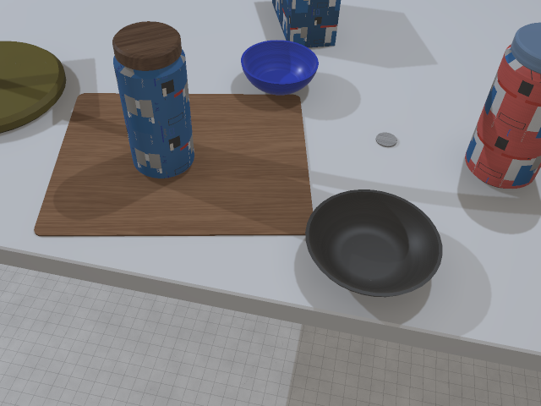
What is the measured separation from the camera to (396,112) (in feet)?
2.107

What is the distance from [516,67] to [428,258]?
0.589 ft

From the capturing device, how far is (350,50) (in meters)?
0.728

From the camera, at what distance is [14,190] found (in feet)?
1.776

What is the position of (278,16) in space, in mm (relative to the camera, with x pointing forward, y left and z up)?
(769, -11, 255)

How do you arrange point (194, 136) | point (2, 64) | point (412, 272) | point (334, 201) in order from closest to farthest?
1. point (412, 272)
2. point (334, 201)
3. point (194, 136)
4. point (2, 64)

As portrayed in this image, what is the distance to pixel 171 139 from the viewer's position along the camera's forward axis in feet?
1.696

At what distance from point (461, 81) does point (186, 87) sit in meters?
0.364

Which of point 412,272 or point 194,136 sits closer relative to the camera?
point 412,272

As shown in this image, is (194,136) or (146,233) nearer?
(146,233)

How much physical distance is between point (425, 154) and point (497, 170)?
0.078 metres

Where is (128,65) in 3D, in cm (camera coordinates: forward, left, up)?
(46.0, 11.7, 11.2)

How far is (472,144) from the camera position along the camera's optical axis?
56.4cm

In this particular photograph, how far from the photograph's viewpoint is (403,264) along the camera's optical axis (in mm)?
491

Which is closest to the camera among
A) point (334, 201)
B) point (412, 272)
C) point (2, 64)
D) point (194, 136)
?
point (412, 272)

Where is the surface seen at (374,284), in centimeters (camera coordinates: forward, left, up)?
(47.6, -8.8, -6.9)

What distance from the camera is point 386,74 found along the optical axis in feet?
2.277

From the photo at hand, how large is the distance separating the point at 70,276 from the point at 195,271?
0.117m

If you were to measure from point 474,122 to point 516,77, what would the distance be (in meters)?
0.156

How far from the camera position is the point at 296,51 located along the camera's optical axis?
2.214 ft

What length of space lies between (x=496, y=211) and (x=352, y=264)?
163 mm

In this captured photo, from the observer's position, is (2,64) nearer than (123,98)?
No

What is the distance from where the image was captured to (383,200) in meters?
0.516
